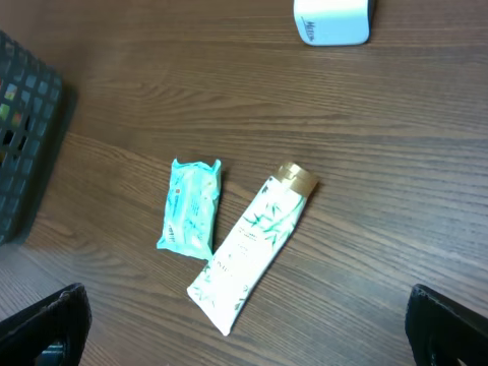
- If someone pokes the right side of the teal packet near (193,193) from the camera's perspective, does it slide farther or closer with respect to the gold cap near (295,178)?
1) closer
2) farther
- 2
- In a mirror-image copy of this picture, where would the teal packet near (193,193) be relative to the gold cap near (295,178): right or left?
1) right
2) left
- 1
